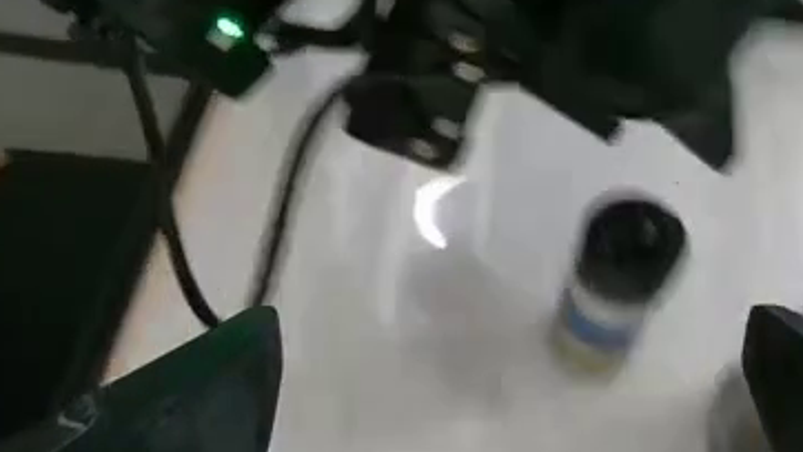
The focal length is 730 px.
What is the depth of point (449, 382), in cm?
36.9
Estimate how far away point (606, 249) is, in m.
0.30
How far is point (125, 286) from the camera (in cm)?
38.9
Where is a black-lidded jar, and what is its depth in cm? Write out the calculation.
Location: (635, 235)
Opposite edges: (576, 263), (655, 303)
Span in the image = sqrt((655 - 576)^2 + (303 - 263)^2) = 89 px
True span: about 3.6 cm
Distance from the camera = focal length * true span / span in the image = 730 * 3.6 / 89 = 29.5 cm
